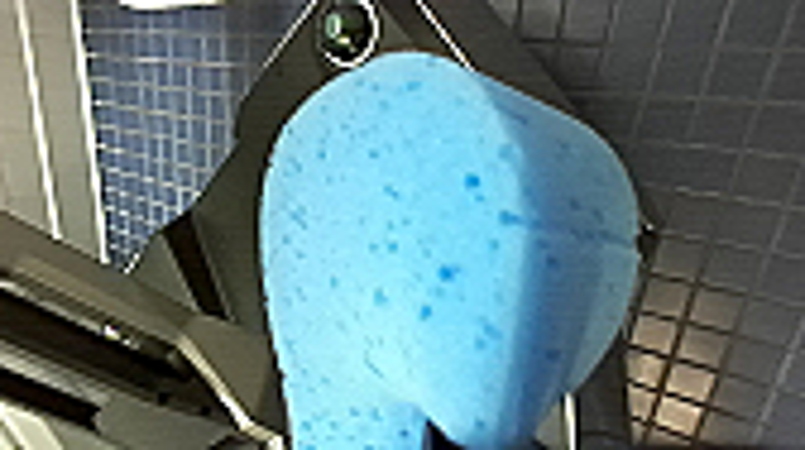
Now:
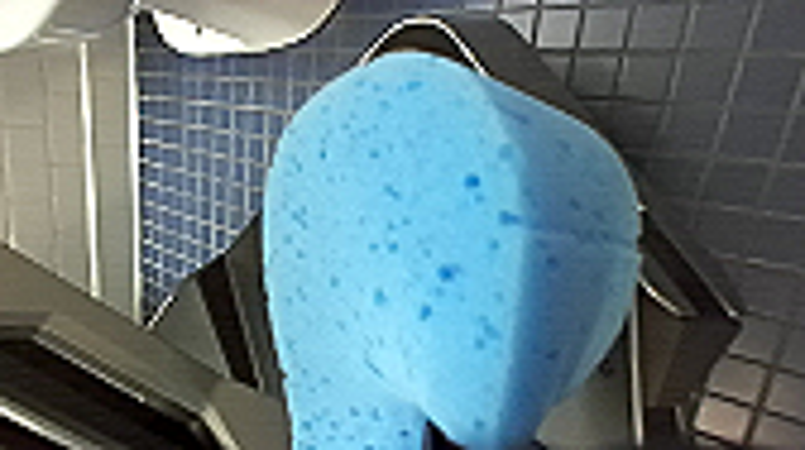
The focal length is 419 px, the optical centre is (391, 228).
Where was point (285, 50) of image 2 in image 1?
[240, 1]
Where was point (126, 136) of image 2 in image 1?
[79, 101]
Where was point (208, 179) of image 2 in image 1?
[170, 141]
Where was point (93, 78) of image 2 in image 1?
[34, 38]
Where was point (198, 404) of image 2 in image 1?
[175, 337]
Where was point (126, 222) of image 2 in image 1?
[86, 190]
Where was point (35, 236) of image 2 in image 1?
out of view
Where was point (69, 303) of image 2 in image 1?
[37, 244]
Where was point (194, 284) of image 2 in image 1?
[160, 237]
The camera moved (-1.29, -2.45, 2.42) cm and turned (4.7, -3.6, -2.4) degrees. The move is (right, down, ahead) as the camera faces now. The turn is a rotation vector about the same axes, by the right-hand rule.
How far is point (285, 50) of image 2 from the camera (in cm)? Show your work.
In image 1: (240, 1)
Lens distortion: small
Corrected for the turn = (240, 1) rotated by (-4.7, 3.6, 2.4) degrees = (283, 42)
Shift in y = 42 - 50 = -8 px, too small to triangulate
Depth ≈ 75.0 cm
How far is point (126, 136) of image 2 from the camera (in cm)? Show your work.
In image 1: (79, 101)
Lens distortion: small
Corrected for the turn = (79, 101) rotated by (-4.7, 3.6, 2.4) degrees = (129, 131)
Shift in y = 131 - 136 = -5 px, too small to triangulate
Depth ≈ 104.3 cm
